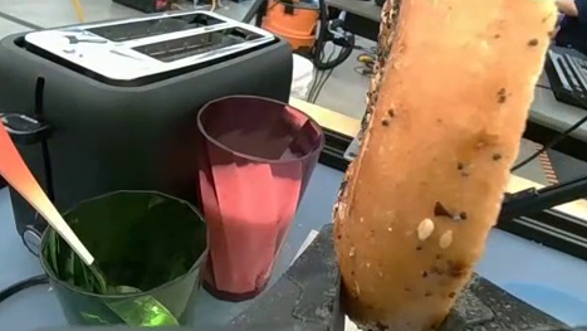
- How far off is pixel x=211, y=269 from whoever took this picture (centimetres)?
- Approx. 33.2 centimetres.
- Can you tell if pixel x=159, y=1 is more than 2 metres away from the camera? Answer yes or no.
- Yes.
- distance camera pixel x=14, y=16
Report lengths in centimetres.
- Approx. 308.7 centimetres.
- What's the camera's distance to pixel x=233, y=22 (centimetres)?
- Approx. 40.5 centimetres.
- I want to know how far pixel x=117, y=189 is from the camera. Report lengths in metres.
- Approx. 0.278 metres.
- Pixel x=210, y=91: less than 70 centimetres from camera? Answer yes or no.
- Yes.
